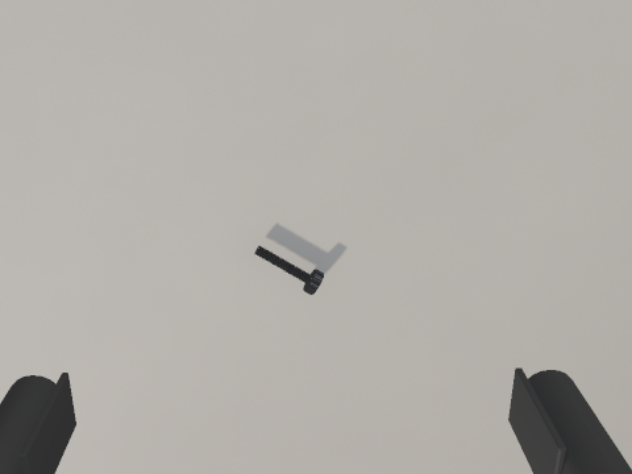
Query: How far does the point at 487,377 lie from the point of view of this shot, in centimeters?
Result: Approximately 21.1 centimeters
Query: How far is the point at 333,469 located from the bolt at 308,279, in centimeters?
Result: Approximately 7.0 centimeters
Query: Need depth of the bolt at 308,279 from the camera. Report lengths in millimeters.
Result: Approximately 195 millimeters
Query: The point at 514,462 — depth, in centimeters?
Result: Approximately 22.2 centimeters
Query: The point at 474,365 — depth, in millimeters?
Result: Approximately 210 millimeters
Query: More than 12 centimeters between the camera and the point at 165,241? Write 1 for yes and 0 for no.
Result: 1
